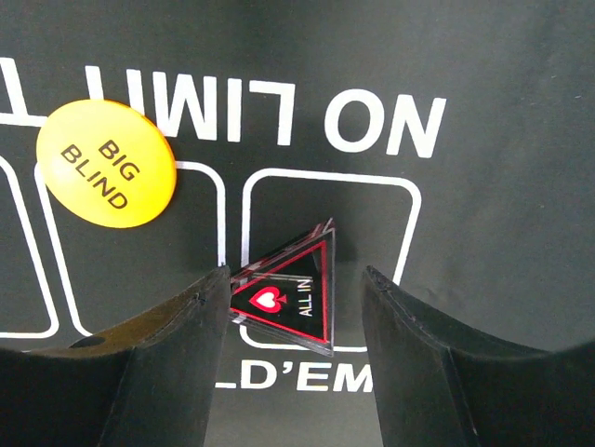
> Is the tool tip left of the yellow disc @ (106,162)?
No.
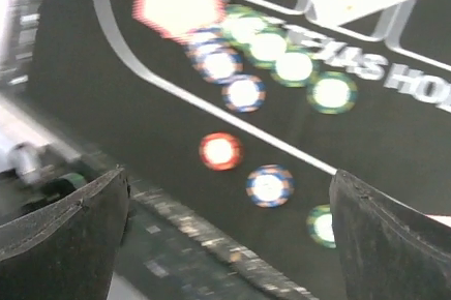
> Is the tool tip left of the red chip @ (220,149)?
No.
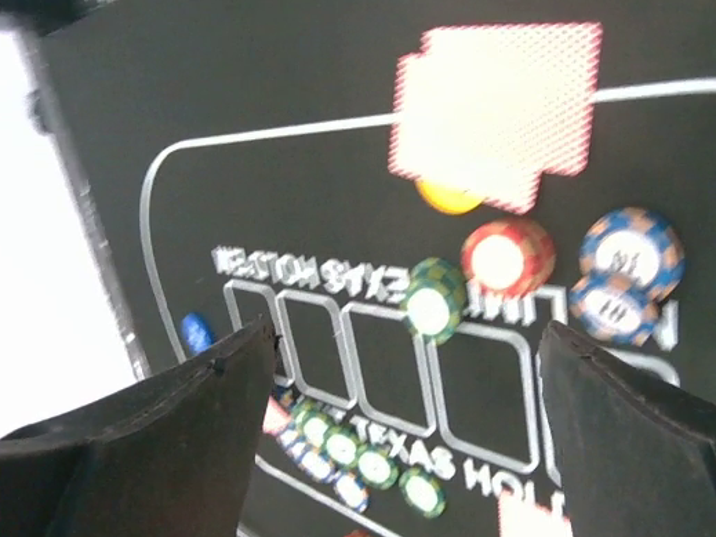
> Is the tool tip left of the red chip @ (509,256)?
Yes.
